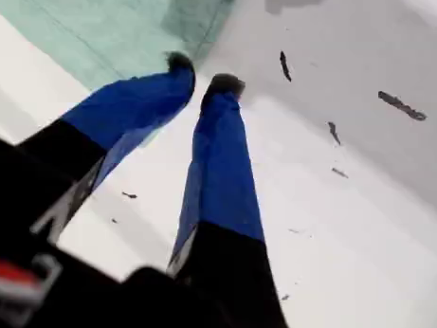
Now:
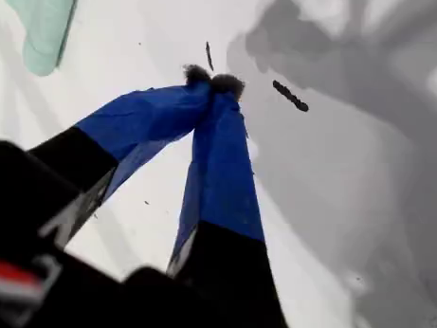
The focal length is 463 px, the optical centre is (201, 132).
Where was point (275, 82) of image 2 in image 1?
[381, 92]
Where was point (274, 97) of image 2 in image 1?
[379, 106]
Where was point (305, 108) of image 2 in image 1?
[421, 117]
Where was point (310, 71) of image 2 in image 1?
[427, 81]
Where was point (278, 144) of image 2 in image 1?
[383, 150]
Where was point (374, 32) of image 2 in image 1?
out of view
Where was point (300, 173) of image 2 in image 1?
[411, 174]
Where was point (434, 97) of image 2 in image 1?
out of view
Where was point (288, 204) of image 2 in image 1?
[396, 202]
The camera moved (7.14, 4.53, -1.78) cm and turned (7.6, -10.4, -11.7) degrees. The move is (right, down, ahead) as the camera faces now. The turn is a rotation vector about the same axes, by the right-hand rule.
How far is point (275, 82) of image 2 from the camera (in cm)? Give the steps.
Same point in image 1: (381, 92)
Lens distortion: small
Without the rotation = (381, 92) rotated by (-7.6, 10.4, 11.7) degrees = (485, 203)
Shift in x = 485 − 275 = 210 px
Pixels from centre = 485 − 201 = 284 px
Depth = (focal length × move right − pixels from centre × move ahead) ÷ shift = (463 × 7.14 − 284 × (-1.78)) ÷ 210 = (3305.82 − (-505.52)) ÷ 210 = 3811.34 ÷ 210 = 18.1 cm
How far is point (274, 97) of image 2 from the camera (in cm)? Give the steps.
Same point in image 1: (379, 106)
Lens distortion: small
Without the rotation = (379, 106) rotated by (-7.6, 10.4, 11.7) degrees = (480, 217)
Shift in x = 480 − 274 = 206 px
Pixels from centre = 480 − 201 = 279 px
Depth = (focal length × move right − pixels from centre × move ahead) ÷ shift = (463 × 7.14 − 279 × (-1.78)) ÷ 206 = (3305.82 − (-496.62)) ÷ 206 = 3802.44 ÷ 206 = 18.5 cm
